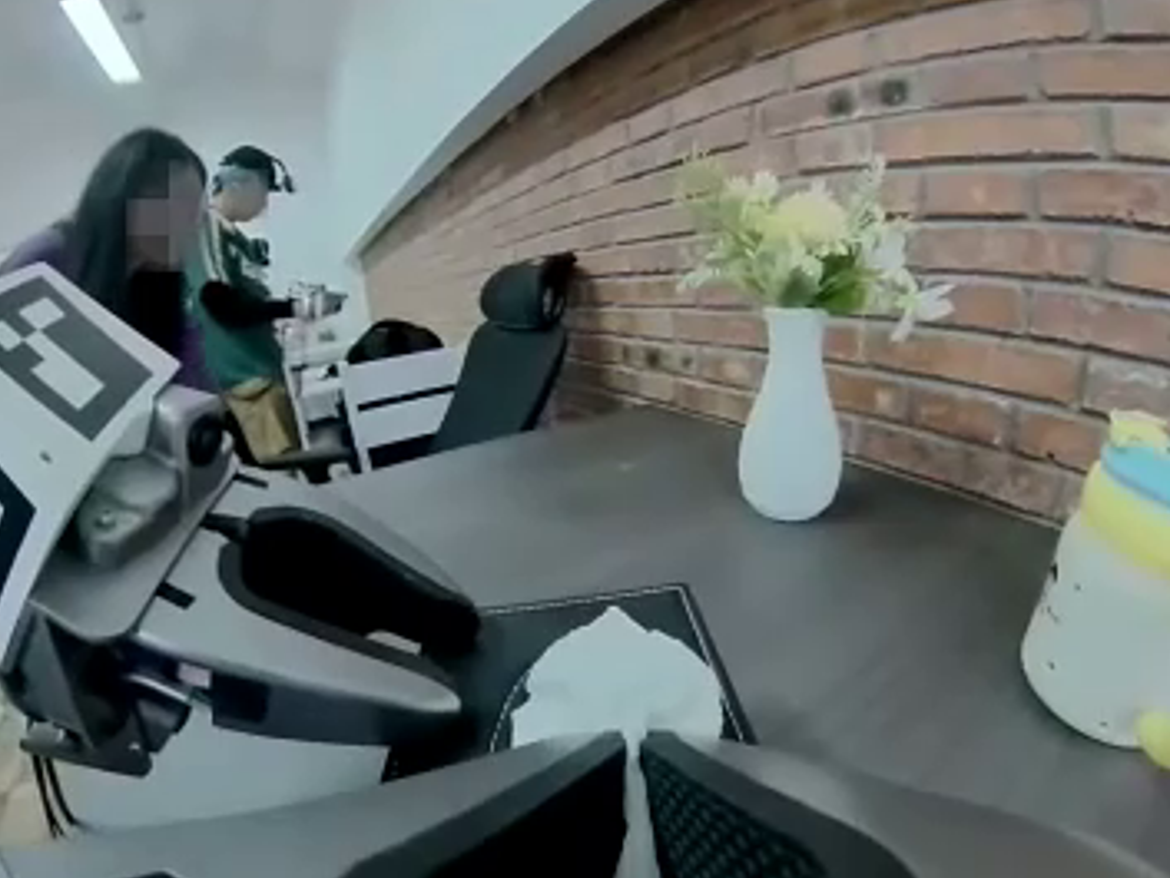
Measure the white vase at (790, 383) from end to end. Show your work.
Real span: about 19.8 cm
Endpoints: (790, 309), (790, 518)
Span in the image = 518 - 309 = 209 px
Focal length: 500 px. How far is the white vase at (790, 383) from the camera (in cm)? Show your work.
Depth = focal length * real span / span in the image = 500 * 19.8 / 209 = 47.4 cm
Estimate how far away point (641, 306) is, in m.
0.909
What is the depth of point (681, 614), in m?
0.217
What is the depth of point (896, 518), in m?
0.483
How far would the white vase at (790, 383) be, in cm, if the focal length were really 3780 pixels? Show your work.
Depth = focal length * real span / span in the image = 3780 * 19.8 / 209 = 358.1 cm
